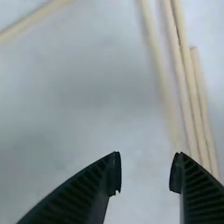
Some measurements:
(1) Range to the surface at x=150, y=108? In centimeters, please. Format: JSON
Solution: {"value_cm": 17.1}
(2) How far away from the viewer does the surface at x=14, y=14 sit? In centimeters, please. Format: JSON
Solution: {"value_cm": 17.0}
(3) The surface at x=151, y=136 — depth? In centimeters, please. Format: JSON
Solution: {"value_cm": 17.0}
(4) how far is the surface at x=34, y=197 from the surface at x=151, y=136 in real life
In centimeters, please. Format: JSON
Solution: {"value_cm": 8.0}
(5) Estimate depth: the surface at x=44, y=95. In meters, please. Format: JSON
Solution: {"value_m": 0.169}
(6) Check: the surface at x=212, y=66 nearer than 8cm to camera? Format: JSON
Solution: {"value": false}
